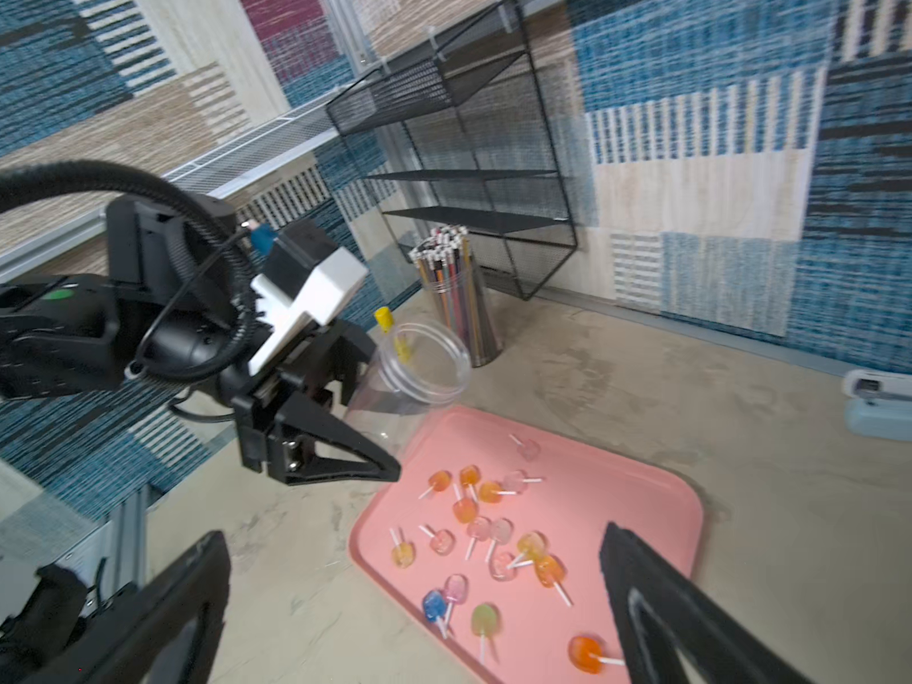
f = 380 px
> Which way should the end effector shift to line up with the pink tray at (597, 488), left or right?
right
> Please estimate how far the pink tray lies ahead of the gripper tips along its pointing axis. (Unit: metres) Leave out the unit.
0.218
